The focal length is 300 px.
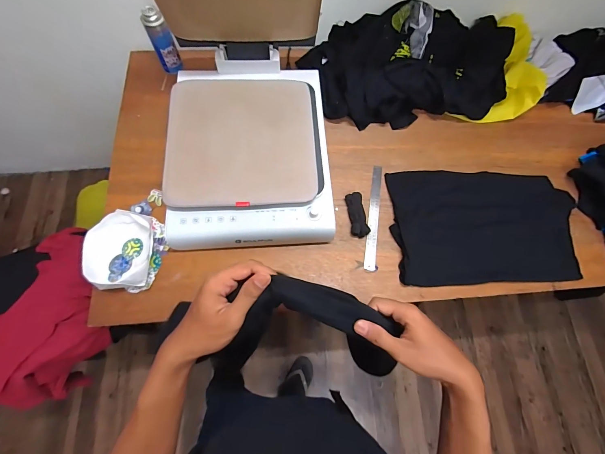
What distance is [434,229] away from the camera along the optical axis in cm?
80.6

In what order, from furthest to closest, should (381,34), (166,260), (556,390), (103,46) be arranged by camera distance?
1. (103,46)
2. (556,390)
3. (381,34)
4. (166,260)

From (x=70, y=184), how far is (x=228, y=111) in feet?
4.792

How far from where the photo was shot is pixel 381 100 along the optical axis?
88.0 cm

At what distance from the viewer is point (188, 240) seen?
2.425ft

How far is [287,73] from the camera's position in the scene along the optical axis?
92.5 centimetres

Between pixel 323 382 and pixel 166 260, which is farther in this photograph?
pixel 323 382

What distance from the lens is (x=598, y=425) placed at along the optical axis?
1.361m

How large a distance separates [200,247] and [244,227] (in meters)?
0.122

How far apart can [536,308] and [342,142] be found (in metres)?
1.424

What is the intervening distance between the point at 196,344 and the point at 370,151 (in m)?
0.784

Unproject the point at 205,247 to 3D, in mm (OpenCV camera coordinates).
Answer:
(-245, 54, 755)

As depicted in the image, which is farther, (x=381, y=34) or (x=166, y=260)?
(x=381, y=34)

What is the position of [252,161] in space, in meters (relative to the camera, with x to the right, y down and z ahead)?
(-0.133, -0.173, 0.799)

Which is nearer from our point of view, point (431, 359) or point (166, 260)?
point (431, 359)

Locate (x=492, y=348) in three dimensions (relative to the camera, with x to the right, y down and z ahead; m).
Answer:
(0.966, 0.622, 1.463)

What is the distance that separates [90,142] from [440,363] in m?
2.141

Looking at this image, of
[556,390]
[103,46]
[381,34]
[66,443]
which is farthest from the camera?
[103,46]

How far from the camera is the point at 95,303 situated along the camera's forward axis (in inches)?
28.86

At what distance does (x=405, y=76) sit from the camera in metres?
0.867

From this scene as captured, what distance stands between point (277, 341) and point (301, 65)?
1.191 metres

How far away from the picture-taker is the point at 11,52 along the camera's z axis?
137.7 cm

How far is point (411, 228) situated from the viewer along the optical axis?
79.4 centimetres
